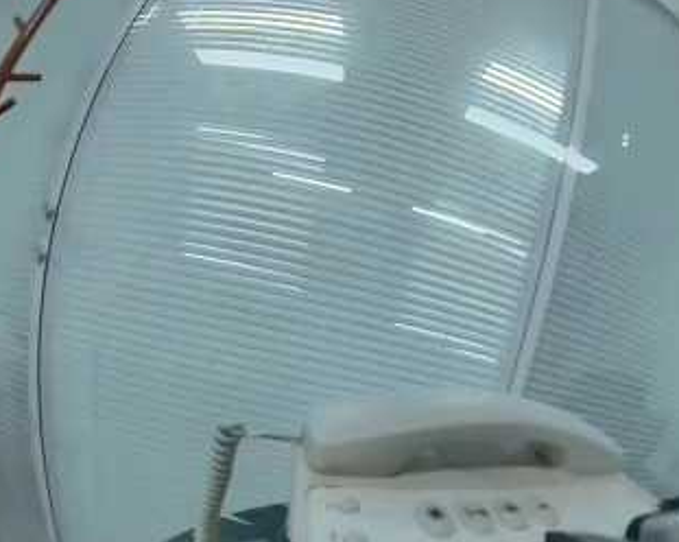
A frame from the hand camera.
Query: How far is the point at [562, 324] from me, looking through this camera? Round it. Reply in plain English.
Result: Roughly 24 in.
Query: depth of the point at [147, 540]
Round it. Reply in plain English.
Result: Its depth is about 23 in.
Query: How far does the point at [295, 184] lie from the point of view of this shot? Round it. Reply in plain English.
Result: It's 27 in away.
